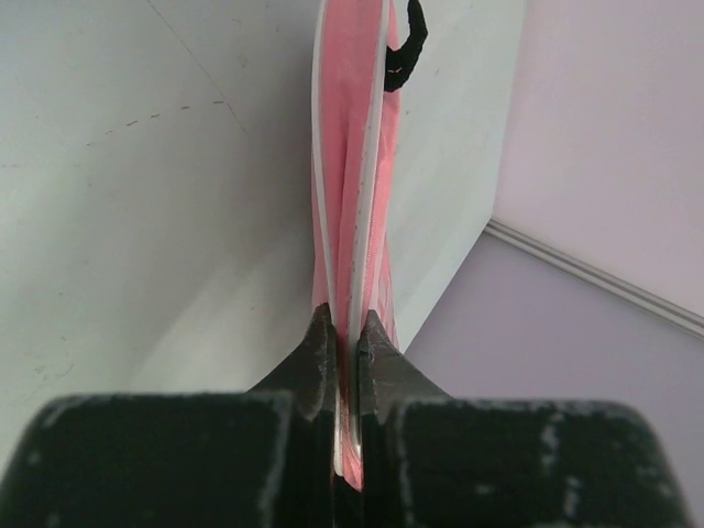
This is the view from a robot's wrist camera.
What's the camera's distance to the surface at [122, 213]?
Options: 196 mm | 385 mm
196 mm

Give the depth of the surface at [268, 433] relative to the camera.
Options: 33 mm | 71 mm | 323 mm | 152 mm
33 mm

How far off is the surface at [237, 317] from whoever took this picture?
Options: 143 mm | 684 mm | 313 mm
313 mm

